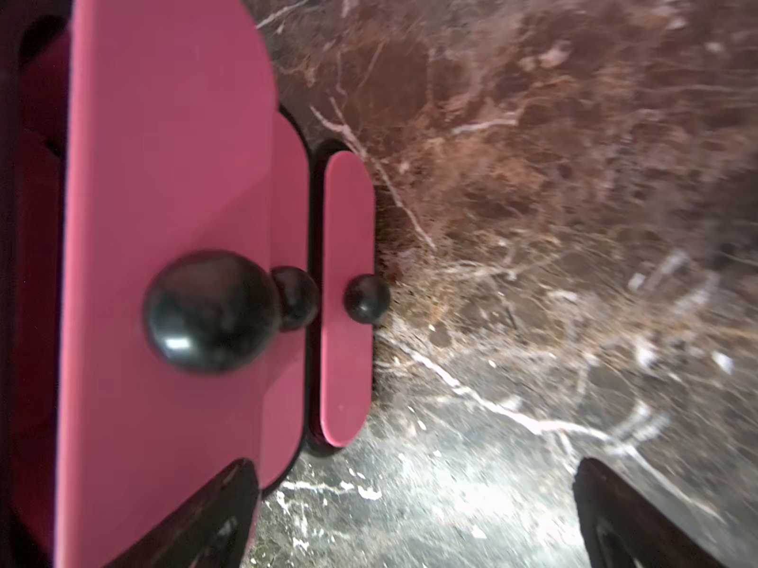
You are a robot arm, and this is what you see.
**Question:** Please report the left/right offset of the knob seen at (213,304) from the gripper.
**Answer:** It's 51 mm left.

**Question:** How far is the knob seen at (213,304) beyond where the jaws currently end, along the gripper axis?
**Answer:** Roughly 8 mm ahead of the tips.

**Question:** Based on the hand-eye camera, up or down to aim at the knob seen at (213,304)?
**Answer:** Up, as the camera sees it.

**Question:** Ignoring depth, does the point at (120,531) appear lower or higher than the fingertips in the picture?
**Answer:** In the picture, the point at (120,531) appears lower than the fingertips.

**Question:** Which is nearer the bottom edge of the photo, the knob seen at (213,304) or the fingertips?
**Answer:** The fingertips are nearer the bottom of the photo than the knob seen at (213,304).

